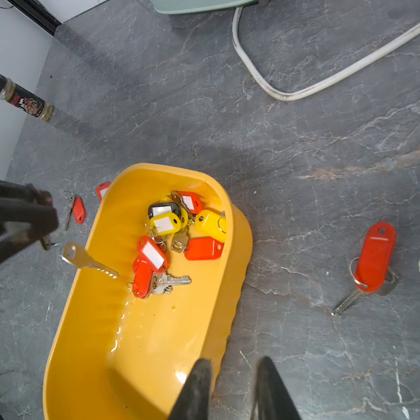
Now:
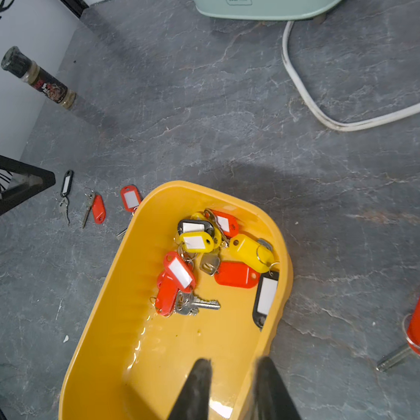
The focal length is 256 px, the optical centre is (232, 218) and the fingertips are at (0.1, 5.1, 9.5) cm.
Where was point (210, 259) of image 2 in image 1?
[179, 239]
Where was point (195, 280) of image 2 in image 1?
[167, 260]
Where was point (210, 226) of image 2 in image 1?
[176, 207]
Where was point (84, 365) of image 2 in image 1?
[65, 354]
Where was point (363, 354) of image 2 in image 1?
[320, 303]
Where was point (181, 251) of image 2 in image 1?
[152, 234]
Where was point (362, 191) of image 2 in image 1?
[311, 153]
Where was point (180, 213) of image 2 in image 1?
[148, 198]
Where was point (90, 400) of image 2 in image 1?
[73, 385]
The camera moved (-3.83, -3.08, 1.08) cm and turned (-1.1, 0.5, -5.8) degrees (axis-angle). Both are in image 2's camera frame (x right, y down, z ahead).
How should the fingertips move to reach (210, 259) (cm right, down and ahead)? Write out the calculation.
Same point in image 1: (179, 239)
Lens distortion: small
Corrected for the turn = (179, 239) rotated by (1.1, -0.5, 5.8) degrees = (175, 229)
Parallax in x = 175 - 210 = -35 px
Pixels from centre = 175 - 232 = -57 px
Depth = (focal length * move right - pixels from centre * move ahead) / parallax = (256 * (-3.83) - (-57) * 1.08) / (-35) = (-980.48 - (-61.56)) / (-35) = -918.92 / (-35) = 26.3 cm
Right of the camera ~ -2.3 cm
Down from the camera ~ 4.0 cm
From the fingertips = (right, down, depth) - fingertips = (-2.3, 4.0, 26.3) - (0.1, 5.1, 9.5) = (-2.4, -1.1, 16.8) cm
Would the fingertips close on that exact spot? no
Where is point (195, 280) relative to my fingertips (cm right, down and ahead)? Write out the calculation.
Same point in image 1: (167, 260)
Lens distortion: small
Corrected for the turn = (167, 260) rotated by (1.1, -0.5, 5.8) degrees = (161, 248)
Parallax in x = 161 - 195 = -34 px
Pixels from centre = 161 - 232 = -71 px
Depth = (focal length * move right - pixels from centre * move ahead) / parallax = (256 * (-3.83) - (-71) * 1.08) / (-34) = (-980.48 - (-76.68)) / (-34) = -903.8 / (-34) = 26.6 cm
Right of the camera ~ -3.9 cm
Down from the camera ~ 6.1 cm
From the fingertips = (right, down, depth) - fingertips = (-3.9, 6.1, 26.6) - (0.1, 5.1, 9.5) = (-4.0, 1.0, 17.1) cm
Would the fingertips close on that exact spot? no
